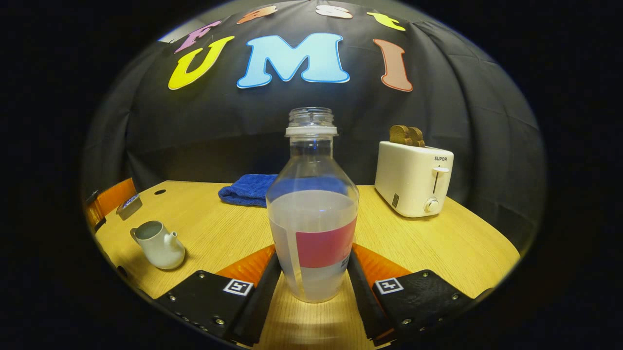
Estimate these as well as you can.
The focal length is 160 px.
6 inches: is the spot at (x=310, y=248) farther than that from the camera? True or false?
False.
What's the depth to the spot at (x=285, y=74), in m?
~0.361 meters.
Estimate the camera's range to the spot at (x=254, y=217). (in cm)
~29.3 centimeters.
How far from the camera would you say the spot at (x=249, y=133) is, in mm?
~424 millimeters.
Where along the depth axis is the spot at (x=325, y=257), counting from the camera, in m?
~0.081 meters.
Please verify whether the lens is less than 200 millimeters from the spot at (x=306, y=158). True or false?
True.
